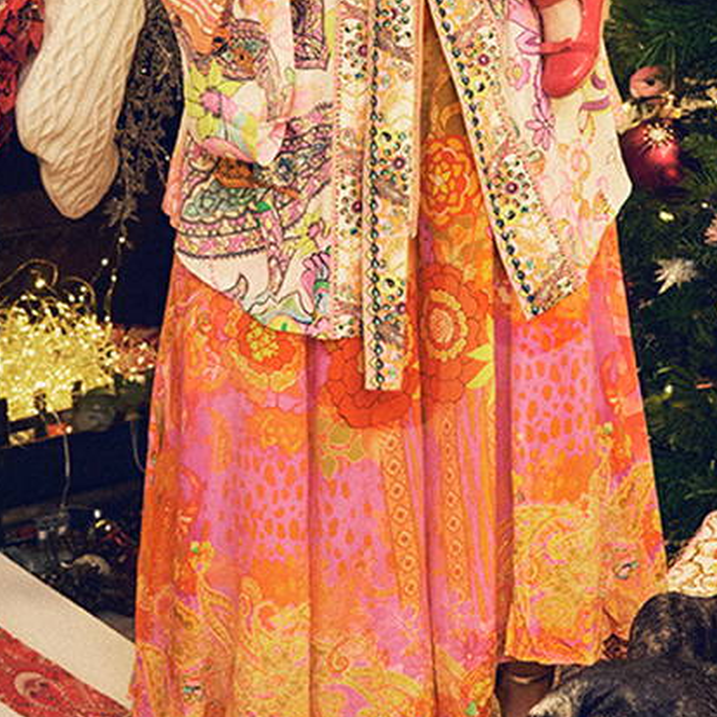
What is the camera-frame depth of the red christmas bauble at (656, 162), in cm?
273.2
